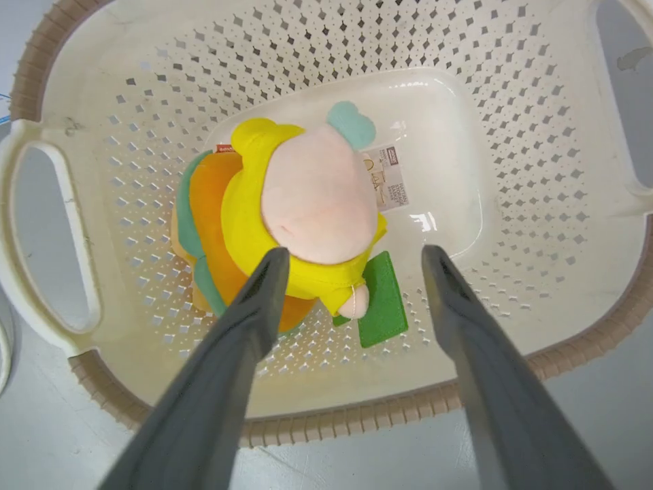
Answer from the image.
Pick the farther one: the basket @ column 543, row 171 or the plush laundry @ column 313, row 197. The basket
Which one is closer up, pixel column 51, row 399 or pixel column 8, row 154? Pixel column 8, row 154
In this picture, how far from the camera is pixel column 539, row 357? 0.144 m
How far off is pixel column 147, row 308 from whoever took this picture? 0.207 m
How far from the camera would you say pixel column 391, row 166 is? 0.290 m
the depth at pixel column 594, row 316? 0.146 m
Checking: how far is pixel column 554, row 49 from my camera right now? 0.174 m
